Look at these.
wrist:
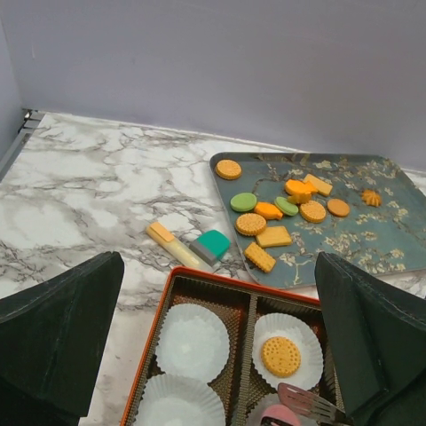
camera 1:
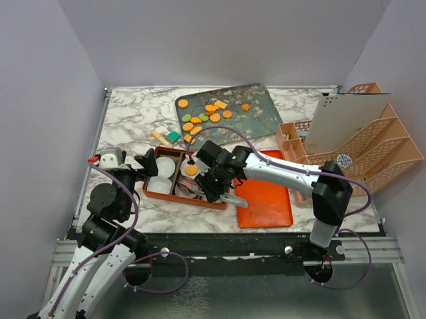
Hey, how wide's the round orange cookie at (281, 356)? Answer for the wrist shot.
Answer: ~1.9 inches.
